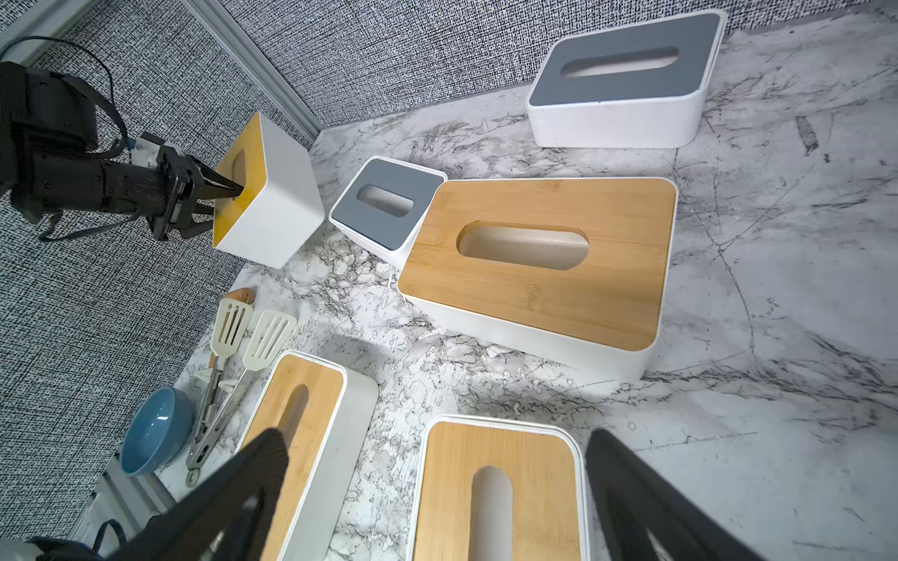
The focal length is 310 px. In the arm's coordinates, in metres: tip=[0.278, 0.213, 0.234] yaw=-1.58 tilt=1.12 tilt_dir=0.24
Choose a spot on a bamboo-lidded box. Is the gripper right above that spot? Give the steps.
Bamboo-lidded box: pixel (534, 269)
Spot straight below the gripper: (546, 480)
Gap right in the image ≈ 0.022 m (measured in the arm's xy plane; from this camera angle, the point appears left of the landing spot)
Gap up in the image ≈ 0.129 m
Image right, in the arm's axes = (cos(yaw), sin(yaw)) = (cos(-1.58), sin(-1.58)) = (-0.009, -1.000)
Image up, in the arm's axes = (-sin(yaw), cos(yaw)) = (1.000, -0.009)
Move = gap right · image right + gap up · image up = 0.022 · (-0.009, -1.000) + 0.129 · (1.000, -0.009) = (0.129, -0.023) m
New position = tip + move = (0.278, 0.213) + (0.129, -0.023) = (0.407, 0.190) m
Length of the move = √(0.129² + (-0.023)²) = 0.131 m
Lined up (within 0.02 m)? 0.131 ≥ 0.02, so no
